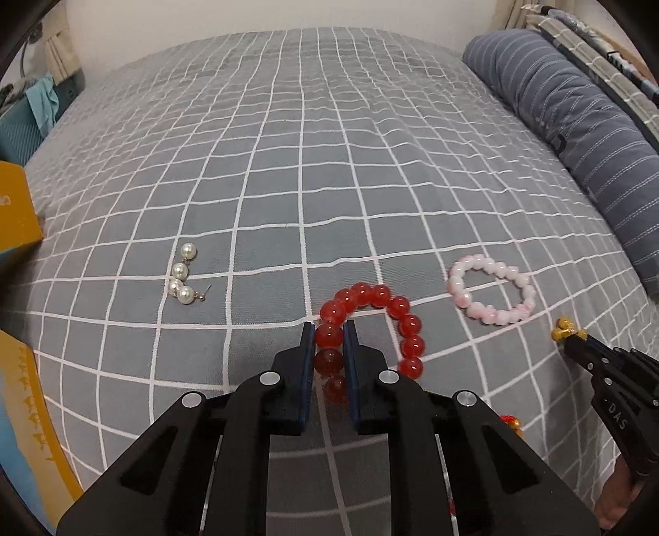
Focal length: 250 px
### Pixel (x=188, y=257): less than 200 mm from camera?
yes

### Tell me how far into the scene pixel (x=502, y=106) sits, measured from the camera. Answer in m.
0.456 m

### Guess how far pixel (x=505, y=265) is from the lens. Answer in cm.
16.6 cm

